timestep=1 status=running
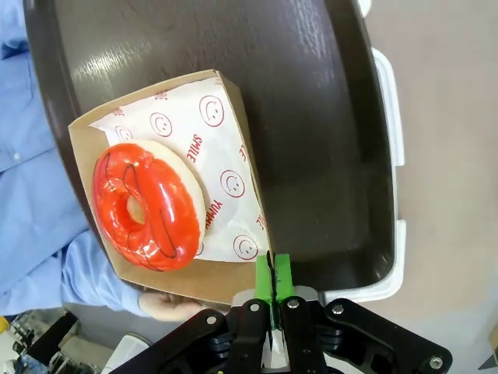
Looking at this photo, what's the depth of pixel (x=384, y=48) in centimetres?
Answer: 35.2
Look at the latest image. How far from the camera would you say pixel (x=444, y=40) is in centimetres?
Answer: 32.9
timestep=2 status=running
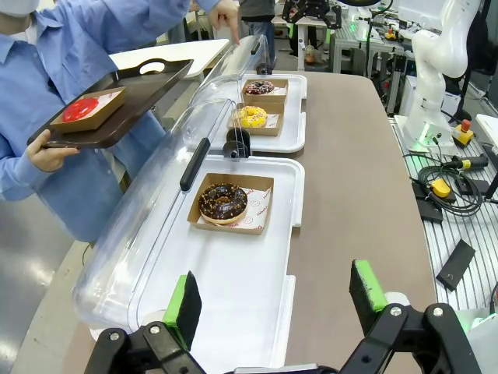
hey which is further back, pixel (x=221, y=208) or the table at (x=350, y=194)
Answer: table at (x=350, y=194)
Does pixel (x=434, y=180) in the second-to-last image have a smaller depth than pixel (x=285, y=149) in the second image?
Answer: yes
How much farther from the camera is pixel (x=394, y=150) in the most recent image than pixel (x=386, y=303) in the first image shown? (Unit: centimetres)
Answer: 18.3
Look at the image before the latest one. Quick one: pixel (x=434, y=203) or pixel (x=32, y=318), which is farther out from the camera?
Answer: pixel (x=32, y=318)
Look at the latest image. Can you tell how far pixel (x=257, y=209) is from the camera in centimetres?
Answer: 54.7
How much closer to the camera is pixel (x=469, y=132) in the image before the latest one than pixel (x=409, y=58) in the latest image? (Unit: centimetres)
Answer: 179.1
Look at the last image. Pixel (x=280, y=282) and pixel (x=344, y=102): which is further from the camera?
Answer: pixel (x=344, y=102)
